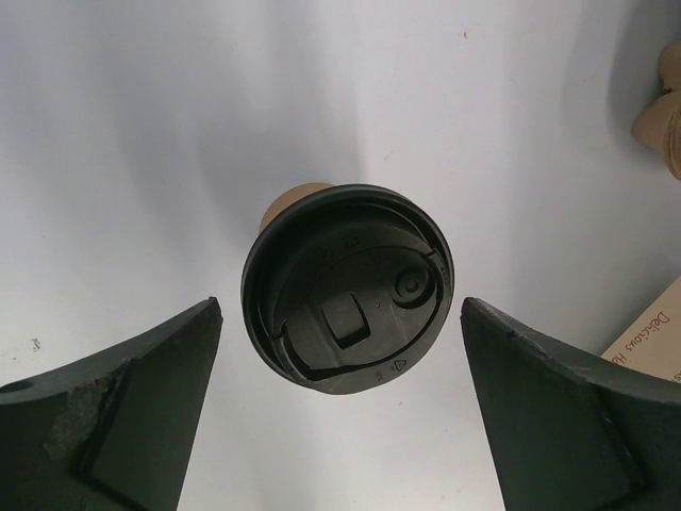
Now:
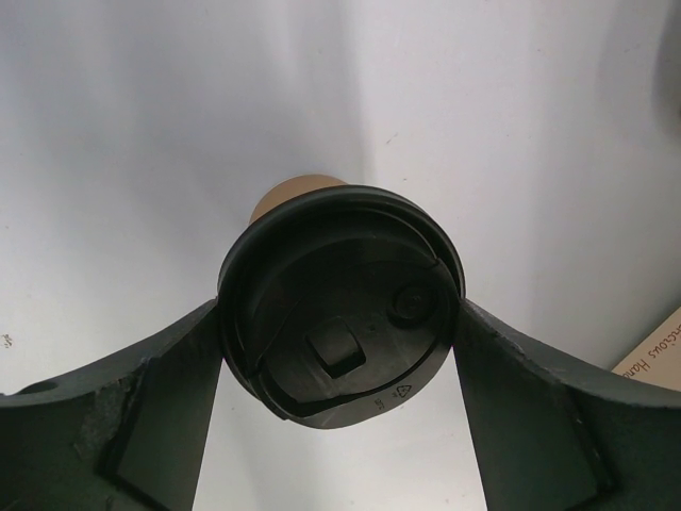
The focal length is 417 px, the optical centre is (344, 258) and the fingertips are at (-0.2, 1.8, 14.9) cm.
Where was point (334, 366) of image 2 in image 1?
[342, 339]
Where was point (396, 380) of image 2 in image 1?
[394, 355]
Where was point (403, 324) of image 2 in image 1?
[403, 304]
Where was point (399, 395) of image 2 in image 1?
[396, 369]
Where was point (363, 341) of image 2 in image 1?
[369, 316]
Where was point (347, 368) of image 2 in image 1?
[353, 341]
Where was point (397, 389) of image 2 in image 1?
[394, 363]
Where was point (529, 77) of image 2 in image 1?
[503, 101]
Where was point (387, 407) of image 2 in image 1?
[385, 379]
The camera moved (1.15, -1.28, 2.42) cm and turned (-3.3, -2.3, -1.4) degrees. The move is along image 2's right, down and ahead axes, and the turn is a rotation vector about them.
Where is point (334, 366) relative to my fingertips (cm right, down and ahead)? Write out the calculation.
Match in image 1: (342, 339)
Lens distortion: small
Corrected for the turn = (342, 339) rotated by (3.3, 2.3, 1.4) degrees = (357, 314)
Parallax in y = 314 - 366 = -52 px
Pixels from centre = 314 - 258 = 56 px
Depth = (focal length * move down - pixels from centre * move ahead) / parallax = (417 * (-1.28) - 56 * 2.42) / (-52) = (-533.76 - 135.52) / (-52) = -669.28 / (-52) = 12.9 cm
Right of the camera = (x - centre x) * depth / focal length = (334 - 344) * 12.9 / 417 = -0.3 cm
Down from the camera = (y - centre y) * depth / focal length = (366 - 258) * 12.9 / 417 = 3.3 cm
From the fingertips = (right, down, depth) - fingertips = (-0.3, 3.3, 12.9) - (-0.2, 1.8, 14.9) = (-0.1, 1.5, -2.0) cm
Would closing now pinch that exact spot? maybe
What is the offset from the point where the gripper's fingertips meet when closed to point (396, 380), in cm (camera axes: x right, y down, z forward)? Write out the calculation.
Match in image 1: (394, 355)
Lens distortion: small
Corrected for the turn = (394, 355) rotated by (3.3, 2.3, 1.4) degrees = (408, 332)
Parallax in y = 332 - 380 = -48 px
Pixels from centre = 332 - 258 = 74 px
Depth = (focal length * move down - pixels from centre * move ahead) / parallax = (417 * (-1.28) - 74 * 2.42) / (-48) = (-533.76 - 179.08) / (-48) = -712.84 / (-48) = 14.9 cm
Right of the camera = (x - centre x) * depth / focal length = (396 - 344) * 14.9 / 417 = 1.9 cm
Down from the camera = (y - centre y) * depth / focal length = (380 - 258) * 14.9 / 417 = 4.4 cm
From the fingertips = (right, down, depth) - fingertips = (1.9, 4.4, 14.9) - (-0.2, 1.8, 14.9) = (2.1, 2.6, 0.0) cm
Would closing now pinch that exact spot? maybe
